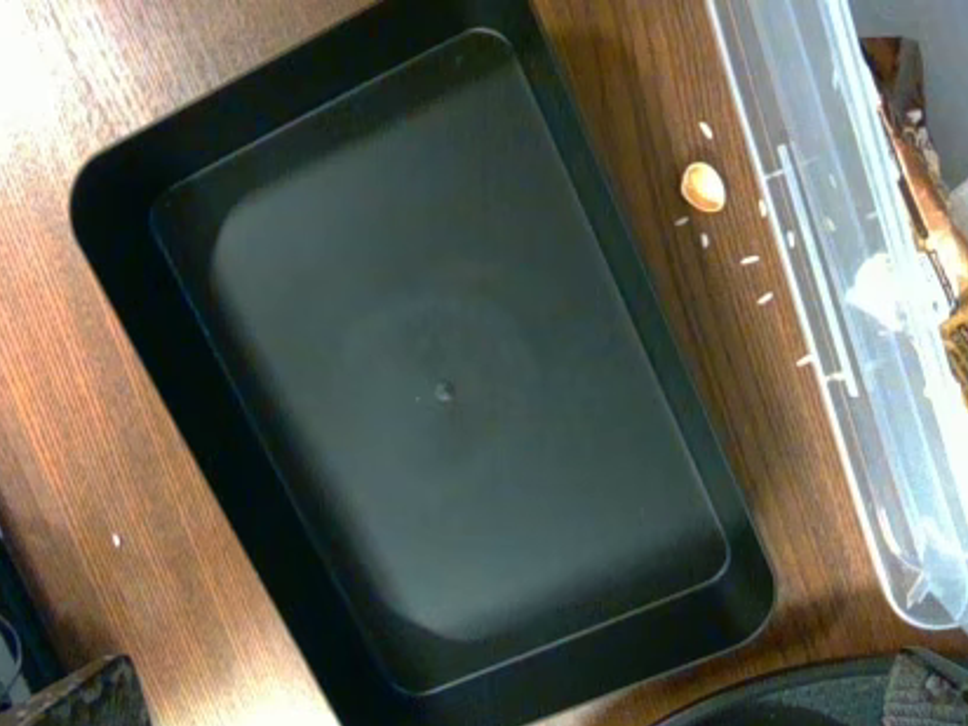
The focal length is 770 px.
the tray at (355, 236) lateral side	left
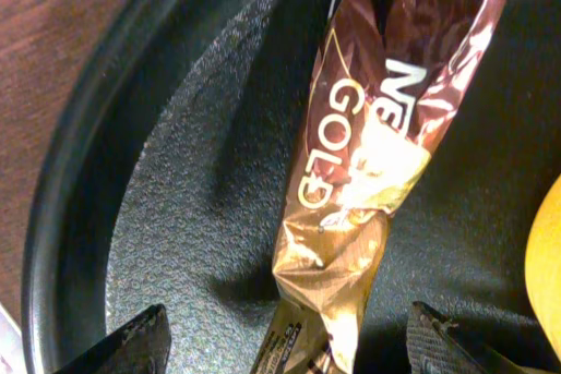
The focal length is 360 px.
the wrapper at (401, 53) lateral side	right
